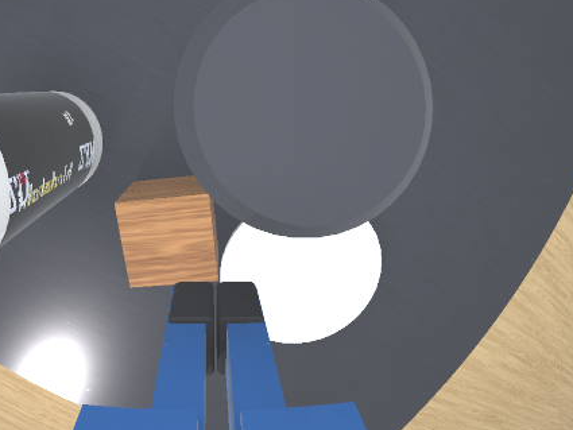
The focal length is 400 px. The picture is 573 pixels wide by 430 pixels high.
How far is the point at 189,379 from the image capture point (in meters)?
0.067

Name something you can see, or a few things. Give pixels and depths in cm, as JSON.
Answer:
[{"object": "cube", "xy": [167, 232], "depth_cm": 16.7}, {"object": "coaster", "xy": [305, 278], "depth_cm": 22.8}, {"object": "can", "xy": [302, 105], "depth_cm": 7.0}]

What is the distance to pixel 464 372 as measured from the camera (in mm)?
1452

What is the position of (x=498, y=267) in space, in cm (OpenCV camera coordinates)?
(15.4, 3.7, 25.8)

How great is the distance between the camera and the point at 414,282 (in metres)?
0.247

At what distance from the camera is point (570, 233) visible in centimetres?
134.3

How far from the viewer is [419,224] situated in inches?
9.25

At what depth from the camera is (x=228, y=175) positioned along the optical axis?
0.234ft

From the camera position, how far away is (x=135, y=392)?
241 millimetres

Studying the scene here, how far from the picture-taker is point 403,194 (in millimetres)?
227

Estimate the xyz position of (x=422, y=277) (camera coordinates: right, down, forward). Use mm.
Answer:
(90, 40, 247)
